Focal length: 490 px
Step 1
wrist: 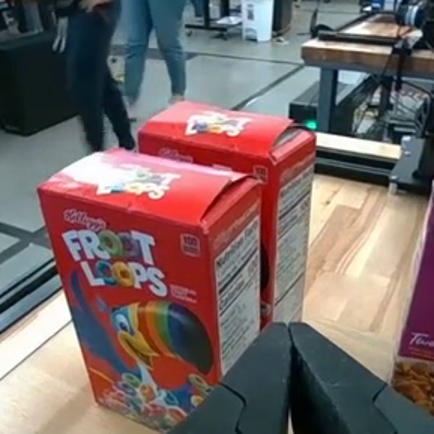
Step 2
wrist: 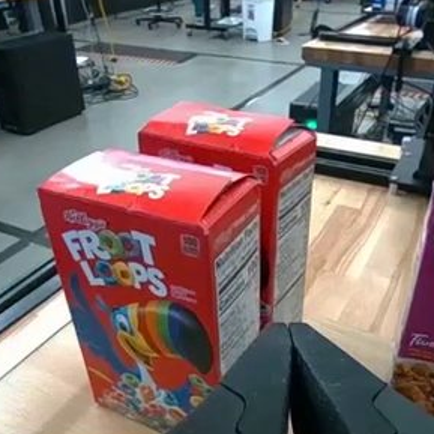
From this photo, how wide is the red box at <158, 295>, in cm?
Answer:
Somewhere near 8.1 centimeters.
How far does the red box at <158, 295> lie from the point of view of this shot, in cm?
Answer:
The camera is 17.8 centimeters from the red box at <158, 295>.
